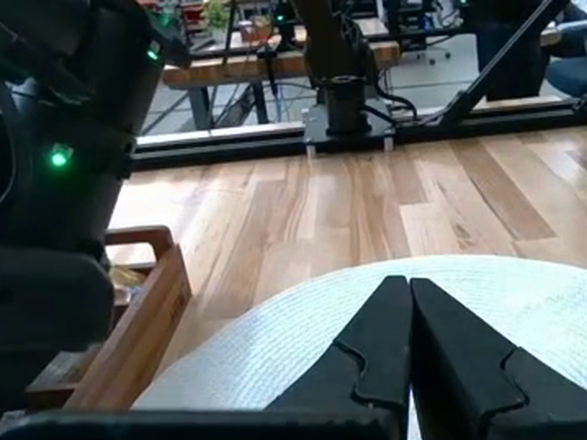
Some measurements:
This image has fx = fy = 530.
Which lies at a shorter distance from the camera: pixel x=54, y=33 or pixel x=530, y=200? pixel x=54, y=33
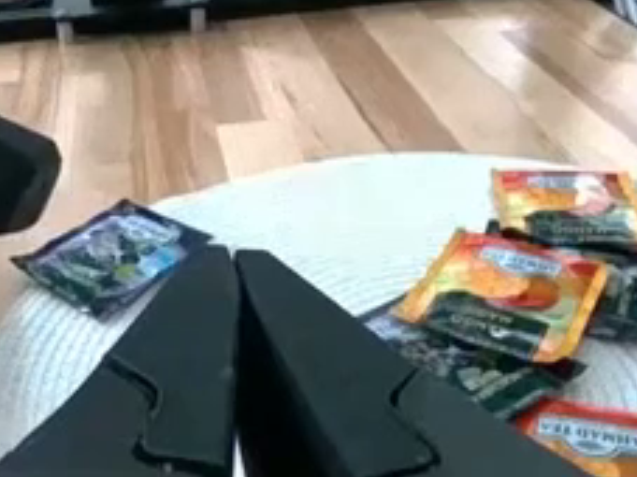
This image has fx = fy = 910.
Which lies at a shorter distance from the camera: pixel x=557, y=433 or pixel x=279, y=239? pixel x=557, y=433
